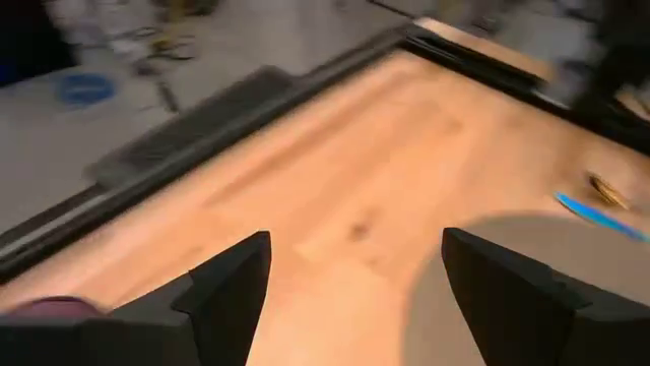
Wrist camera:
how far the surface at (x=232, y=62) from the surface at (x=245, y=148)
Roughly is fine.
75 inches.

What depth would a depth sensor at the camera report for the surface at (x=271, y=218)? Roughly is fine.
16 inches.

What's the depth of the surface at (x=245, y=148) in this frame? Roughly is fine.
19 inches.

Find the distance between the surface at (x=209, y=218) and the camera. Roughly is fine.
16 inches.

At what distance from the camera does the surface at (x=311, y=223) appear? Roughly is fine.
16 inches.

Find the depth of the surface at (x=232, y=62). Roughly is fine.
85 inches.

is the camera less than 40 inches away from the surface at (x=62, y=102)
No.

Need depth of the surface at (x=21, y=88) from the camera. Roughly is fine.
73 inches.

